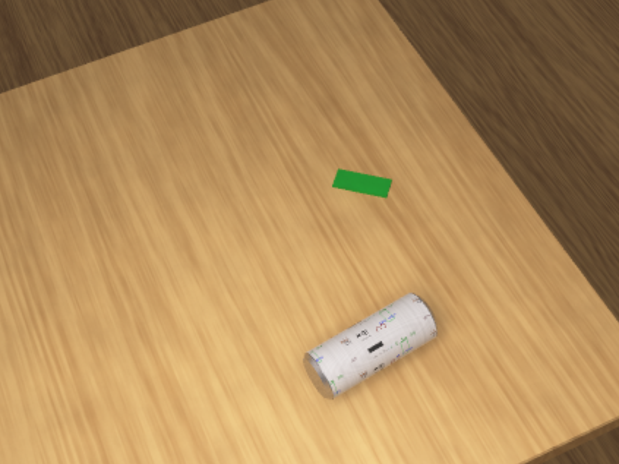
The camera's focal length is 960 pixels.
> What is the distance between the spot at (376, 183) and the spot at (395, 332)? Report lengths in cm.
22.7
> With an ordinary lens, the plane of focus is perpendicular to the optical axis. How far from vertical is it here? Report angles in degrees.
55
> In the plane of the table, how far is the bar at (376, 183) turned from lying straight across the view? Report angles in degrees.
16
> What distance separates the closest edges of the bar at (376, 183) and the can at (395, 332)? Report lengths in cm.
15.0
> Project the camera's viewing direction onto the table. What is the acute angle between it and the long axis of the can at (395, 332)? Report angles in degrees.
61
